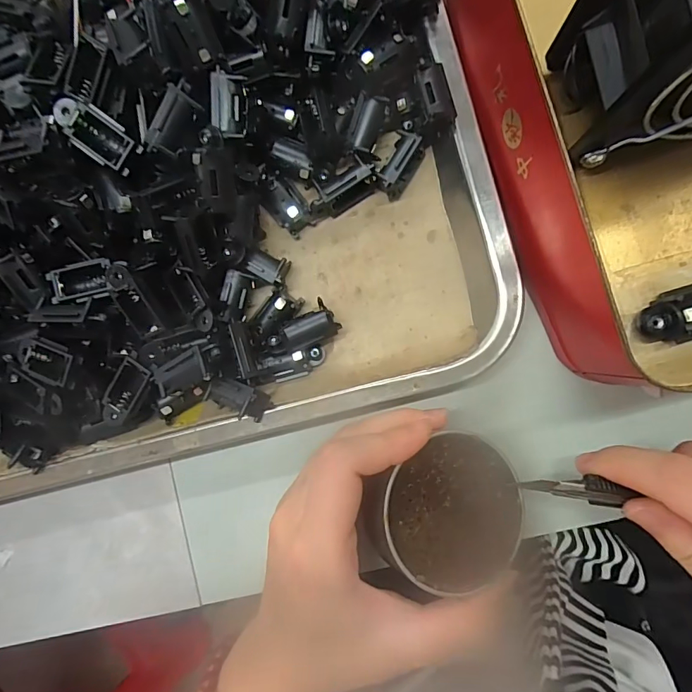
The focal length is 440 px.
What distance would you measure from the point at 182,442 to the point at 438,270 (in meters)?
0.153

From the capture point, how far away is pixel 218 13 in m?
0.193

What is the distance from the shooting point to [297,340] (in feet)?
0.699

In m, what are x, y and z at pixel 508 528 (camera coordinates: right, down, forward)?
(0.068, 0.077, 0.186)

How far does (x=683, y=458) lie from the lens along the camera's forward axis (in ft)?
0.543

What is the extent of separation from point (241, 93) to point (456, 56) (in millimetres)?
103

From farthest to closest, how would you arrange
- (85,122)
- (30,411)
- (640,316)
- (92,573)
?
(92,573) > (30,411) > (85,122) > (640,316)

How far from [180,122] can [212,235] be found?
0.159 ft

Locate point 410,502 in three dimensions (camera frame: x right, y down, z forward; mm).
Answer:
(26, 63, 177)

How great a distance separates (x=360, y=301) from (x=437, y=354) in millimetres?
48

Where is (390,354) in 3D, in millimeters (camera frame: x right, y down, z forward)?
(23, 4, 224)

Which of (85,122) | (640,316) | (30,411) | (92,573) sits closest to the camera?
(640,316)

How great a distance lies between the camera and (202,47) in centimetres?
18.9

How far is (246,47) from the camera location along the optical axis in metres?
0.205

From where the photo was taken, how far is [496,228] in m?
0.206

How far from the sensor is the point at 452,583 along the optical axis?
17.6 centimetres

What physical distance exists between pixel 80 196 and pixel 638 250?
224 millimetres

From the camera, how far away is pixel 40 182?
0.621 feet

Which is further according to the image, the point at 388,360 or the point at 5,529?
the point at 5,529

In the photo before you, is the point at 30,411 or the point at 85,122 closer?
the point at 85,122

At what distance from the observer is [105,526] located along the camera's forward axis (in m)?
0.240

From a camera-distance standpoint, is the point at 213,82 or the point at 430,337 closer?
the point at 213,82

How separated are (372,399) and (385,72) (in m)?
0.151
